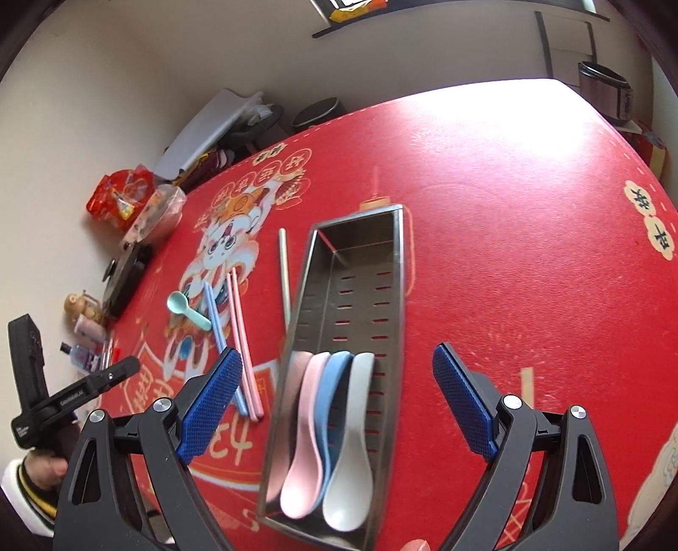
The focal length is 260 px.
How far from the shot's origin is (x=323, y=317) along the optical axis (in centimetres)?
25.2

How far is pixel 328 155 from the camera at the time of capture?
0.42 metres

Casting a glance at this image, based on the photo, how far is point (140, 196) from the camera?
716 mm

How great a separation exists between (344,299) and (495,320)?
14.0cm

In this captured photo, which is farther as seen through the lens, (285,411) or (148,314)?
(148,314)

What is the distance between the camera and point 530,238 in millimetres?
188

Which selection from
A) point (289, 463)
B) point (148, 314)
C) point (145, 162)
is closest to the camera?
point (289, 463)

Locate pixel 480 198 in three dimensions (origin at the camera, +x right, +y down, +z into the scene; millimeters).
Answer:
(154, -88, 235)

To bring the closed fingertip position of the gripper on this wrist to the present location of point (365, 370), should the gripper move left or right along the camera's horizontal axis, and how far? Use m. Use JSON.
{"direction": "right", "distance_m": 0.023}

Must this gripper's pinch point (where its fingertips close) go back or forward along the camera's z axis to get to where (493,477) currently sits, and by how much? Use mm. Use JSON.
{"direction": "back", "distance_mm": 89}

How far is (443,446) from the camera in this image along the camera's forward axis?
14.8cm

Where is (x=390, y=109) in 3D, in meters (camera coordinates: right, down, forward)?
(0.110, -0.333, 0.418)

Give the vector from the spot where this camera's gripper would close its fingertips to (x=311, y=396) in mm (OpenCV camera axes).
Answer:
(-19, 54, 63)

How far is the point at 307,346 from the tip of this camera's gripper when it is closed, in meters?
0.10

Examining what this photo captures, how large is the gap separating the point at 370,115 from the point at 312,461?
547 millimetres

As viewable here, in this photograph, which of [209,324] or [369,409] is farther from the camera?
[209,324]

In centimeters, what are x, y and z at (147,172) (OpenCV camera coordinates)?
(-67.3, -39.5, 70.8)

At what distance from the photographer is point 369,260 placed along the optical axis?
262 mm

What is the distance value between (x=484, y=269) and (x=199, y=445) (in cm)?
22.8

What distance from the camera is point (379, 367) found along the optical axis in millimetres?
202

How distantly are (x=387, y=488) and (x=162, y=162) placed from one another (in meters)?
1.25

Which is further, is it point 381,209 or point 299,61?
point 299,61

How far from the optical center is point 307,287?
0.778 feet

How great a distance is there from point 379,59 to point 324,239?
1089mm

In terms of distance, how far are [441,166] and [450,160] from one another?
1.8 centimetres

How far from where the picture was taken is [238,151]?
1.02 m

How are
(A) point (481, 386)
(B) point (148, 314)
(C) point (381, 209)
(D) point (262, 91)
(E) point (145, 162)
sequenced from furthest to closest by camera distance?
1. (D) point (262, 91)
2. (E) point (145, 162)
3. (B) point (148, 314)
4. (C) point (381, 209)
5. (A) point (481, 386)
